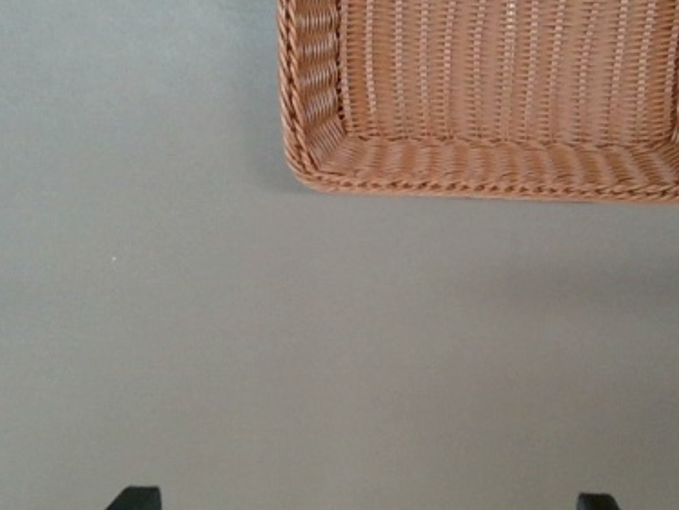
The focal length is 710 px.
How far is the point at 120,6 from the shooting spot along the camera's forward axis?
22.95 inches

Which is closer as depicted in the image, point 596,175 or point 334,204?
point 596,175

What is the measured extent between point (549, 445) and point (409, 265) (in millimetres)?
217

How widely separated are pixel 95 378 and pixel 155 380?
0.06 m

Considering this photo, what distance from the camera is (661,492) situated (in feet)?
2.08

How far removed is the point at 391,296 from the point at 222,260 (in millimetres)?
150

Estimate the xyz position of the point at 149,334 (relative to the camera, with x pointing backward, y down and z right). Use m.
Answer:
(-0.653, 0.072, -0.169)

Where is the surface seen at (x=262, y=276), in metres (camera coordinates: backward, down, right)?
(-0.627, 0.019, -0.066)

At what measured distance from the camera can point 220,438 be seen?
2.206 feet

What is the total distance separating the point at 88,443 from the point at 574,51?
562mm

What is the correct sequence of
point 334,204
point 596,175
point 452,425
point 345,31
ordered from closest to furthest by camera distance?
point 596,175 < point 345,31 < point 334,204 < point 452,425

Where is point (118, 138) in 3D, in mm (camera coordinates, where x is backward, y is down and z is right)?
(-611, -97, -183)

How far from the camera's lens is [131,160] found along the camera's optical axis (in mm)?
614

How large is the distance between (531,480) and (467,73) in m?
0.38

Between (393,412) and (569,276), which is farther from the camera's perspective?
(393,412)

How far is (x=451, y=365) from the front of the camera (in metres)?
0.63

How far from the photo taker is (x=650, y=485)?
63.4 cm

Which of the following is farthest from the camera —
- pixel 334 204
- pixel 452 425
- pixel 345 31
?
pixel 452 425

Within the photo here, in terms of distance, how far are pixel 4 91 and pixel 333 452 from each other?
1.385 ft

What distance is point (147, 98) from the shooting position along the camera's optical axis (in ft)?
1.97

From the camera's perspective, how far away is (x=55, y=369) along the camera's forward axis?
67.3 cm

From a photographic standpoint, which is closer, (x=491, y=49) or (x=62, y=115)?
(x=491, y=49)

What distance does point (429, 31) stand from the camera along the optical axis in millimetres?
554
